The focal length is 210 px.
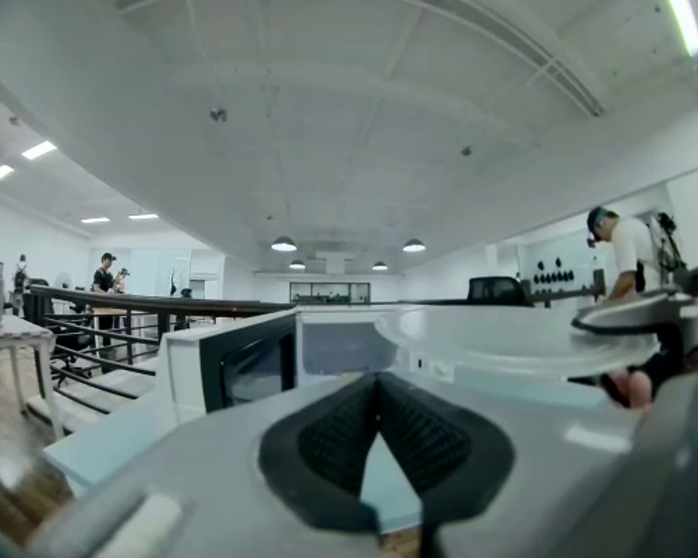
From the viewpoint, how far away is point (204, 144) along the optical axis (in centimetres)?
249.6

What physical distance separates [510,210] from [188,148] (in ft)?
16.880

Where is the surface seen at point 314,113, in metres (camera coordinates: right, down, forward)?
(-0.518, -2.244, 2.406)

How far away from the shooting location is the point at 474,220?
370.9 cm

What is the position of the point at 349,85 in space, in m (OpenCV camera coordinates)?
(-0.053, -2.398, 2.044)

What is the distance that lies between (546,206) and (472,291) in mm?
2839

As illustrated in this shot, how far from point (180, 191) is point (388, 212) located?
3.990 metres

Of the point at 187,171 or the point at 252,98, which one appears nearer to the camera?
the point at 252,98

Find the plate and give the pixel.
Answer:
(514, 336)

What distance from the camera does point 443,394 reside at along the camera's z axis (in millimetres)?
79

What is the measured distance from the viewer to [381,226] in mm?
5132

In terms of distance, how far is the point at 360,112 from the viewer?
94.54 inches

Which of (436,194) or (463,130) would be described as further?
(436,194)

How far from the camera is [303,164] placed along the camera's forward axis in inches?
129.03

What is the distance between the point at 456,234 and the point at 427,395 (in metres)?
4.875

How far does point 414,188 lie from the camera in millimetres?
3818

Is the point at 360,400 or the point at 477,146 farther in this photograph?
the point at 477,146

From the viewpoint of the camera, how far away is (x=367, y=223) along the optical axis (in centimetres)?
503.7
